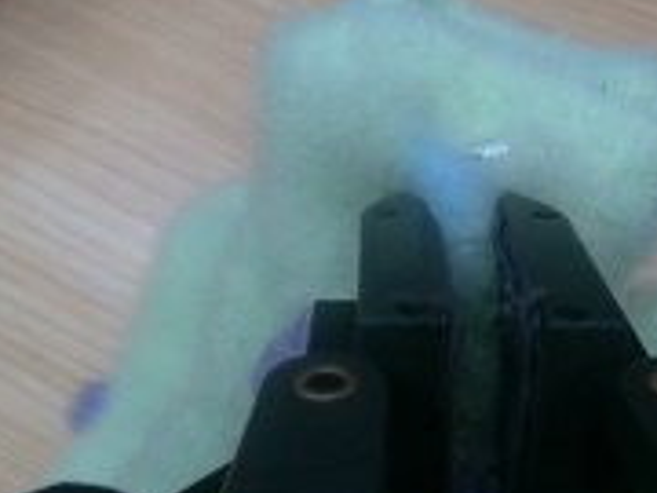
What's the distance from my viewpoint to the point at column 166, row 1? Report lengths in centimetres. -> 29.7 cm.
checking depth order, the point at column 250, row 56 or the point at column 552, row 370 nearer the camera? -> The point at column 552, row 370.
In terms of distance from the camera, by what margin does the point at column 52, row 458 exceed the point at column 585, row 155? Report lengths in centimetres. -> 12.0 cm.
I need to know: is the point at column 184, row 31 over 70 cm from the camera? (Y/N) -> N.
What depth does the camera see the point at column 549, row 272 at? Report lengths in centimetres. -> 7.3 cm.
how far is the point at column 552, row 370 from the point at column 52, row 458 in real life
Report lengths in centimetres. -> 17.1 cm.
